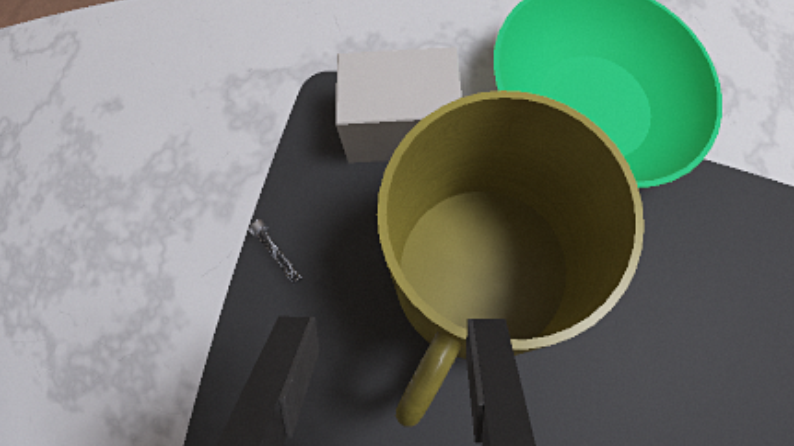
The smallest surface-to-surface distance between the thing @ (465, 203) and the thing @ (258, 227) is 4.7 cm.
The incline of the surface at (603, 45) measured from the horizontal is 40°.
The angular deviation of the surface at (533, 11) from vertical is 26°.
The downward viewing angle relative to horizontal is 73°.
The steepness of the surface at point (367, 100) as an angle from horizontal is 0°.
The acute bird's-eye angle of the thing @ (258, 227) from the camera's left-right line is 51°.
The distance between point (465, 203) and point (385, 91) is 7.2 cm.
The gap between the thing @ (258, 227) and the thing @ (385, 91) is 5.6 cm.
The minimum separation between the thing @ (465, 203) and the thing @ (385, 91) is 1.9 cm.
